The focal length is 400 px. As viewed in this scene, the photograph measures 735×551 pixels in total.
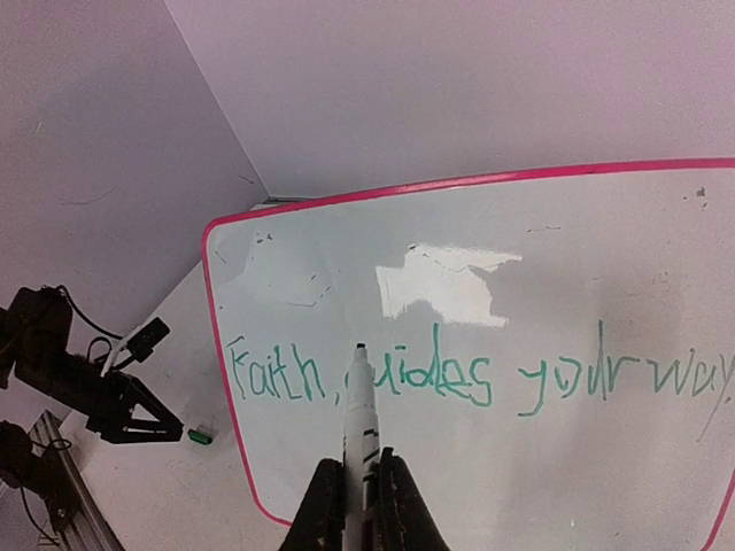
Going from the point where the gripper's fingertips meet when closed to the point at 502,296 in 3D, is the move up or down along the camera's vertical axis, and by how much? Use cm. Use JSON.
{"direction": "up", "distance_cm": 4.0}

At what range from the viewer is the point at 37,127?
0.531m

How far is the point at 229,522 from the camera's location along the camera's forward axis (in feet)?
1.249

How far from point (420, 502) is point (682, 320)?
0.687 ft

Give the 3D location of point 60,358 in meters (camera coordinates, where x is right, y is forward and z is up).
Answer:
(-0.314, 0.330, -0.085)

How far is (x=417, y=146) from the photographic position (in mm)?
633

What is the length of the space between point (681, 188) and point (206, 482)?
1.810ft

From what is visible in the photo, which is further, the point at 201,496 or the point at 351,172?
the point at 351,172

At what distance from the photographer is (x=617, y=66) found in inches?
14.13

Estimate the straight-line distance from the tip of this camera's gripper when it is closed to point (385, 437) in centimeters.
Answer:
19.0

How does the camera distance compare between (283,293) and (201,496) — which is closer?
(283,293)

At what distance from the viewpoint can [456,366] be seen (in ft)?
0.793

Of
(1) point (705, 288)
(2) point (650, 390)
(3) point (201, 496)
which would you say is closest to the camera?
(1) point (705, 288)

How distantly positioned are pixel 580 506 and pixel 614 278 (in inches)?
6.41

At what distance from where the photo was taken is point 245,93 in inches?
29.72

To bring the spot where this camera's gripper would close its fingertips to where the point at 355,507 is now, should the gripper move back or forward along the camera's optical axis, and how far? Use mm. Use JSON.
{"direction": "back", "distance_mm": 23}

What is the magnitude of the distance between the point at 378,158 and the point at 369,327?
508 millimetres

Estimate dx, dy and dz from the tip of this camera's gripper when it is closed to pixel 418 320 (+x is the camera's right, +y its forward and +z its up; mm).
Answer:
(36, 154, 24)

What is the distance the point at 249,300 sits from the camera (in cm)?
30.5

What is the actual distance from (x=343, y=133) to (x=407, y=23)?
262mm

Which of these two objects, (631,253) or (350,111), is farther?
(350,111)

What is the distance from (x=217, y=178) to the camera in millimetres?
870

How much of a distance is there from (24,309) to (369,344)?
33.9 cm

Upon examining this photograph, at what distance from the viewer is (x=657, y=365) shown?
18.8 cm

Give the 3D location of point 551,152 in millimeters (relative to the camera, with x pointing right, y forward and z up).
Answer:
(275, 500, 179)

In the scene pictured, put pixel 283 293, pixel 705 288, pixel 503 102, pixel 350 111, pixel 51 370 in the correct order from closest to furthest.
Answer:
pixel 705 288, pixel 283 293, pixel 51 370, pixel 503 102, pixel 350 111

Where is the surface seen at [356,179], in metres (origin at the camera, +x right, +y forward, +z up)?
(-0.005, 0.776, 0.196)
